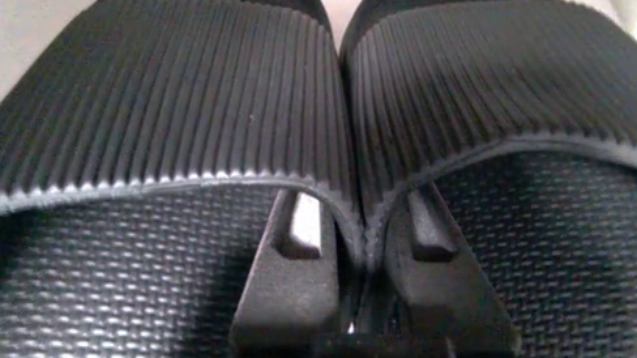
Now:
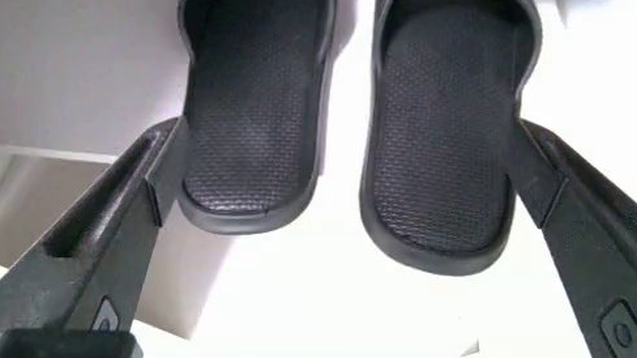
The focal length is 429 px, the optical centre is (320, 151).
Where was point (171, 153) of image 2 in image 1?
on the gripper
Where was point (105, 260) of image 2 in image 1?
on the gripper
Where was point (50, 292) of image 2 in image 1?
on the gripper
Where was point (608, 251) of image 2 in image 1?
on the gripper
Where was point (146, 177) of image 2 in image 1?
on the gripper
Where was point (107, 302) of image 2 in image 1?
on the gripper
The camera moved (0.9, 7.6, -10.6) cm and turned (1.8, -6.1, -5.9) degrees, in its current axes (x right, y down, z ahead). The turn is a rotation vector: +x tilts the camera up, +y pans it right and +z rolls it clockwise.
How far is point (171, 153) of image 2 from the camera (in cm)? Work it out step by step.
Match in image 1: it moves with the camera, so can't triangulate
Depth ≈ 11.1 cm
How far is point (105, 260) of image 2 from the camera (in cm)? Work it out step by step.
Match in image 1: it moves with the camera, so can't triangulate
Depth ≈ 7.8 cm
